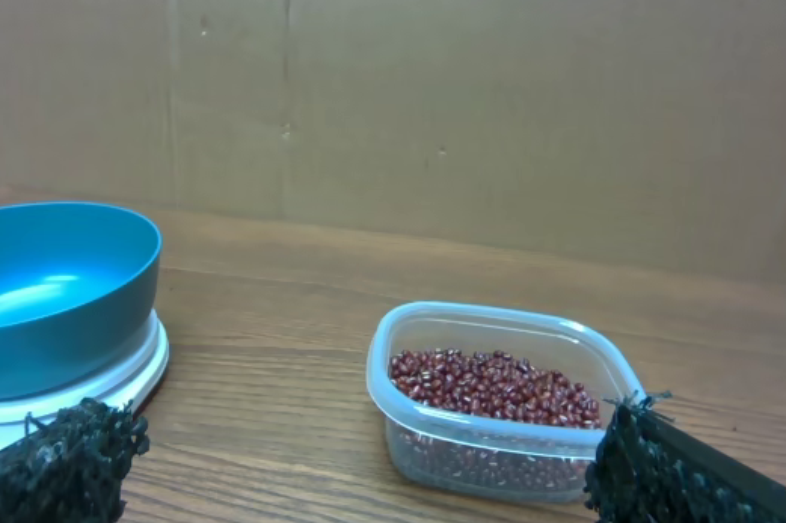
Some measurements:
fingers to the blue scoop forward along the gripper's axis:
249 mm
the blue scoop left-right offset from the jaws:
261 mm to the left
